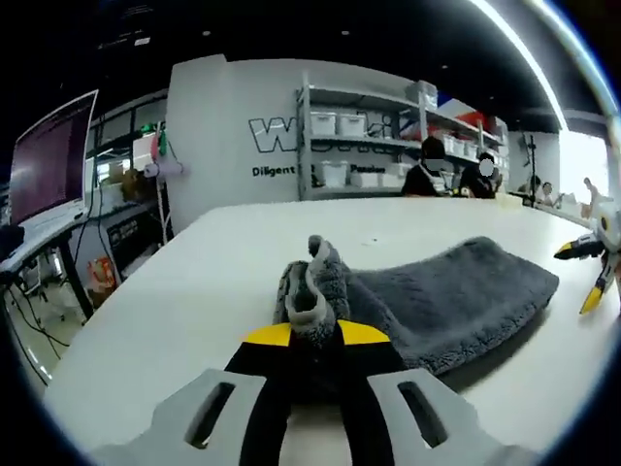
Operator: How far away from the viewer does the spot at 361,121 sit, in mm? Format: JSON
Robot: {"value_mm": 1926}
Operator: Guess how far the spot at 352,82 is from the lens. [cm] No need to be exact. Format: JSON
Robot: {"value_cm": 233}
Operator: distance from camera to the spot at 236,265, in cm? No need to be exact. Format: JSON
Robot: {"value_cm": 32}
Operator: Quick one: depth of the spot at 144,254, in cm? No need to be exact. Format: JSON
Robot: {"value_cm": 156}
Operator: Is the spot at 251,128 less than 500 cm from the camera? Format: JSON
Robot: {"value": true}
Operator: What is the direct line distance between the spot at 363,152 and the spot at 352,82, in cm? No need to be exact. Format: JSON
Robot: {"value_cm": 110}
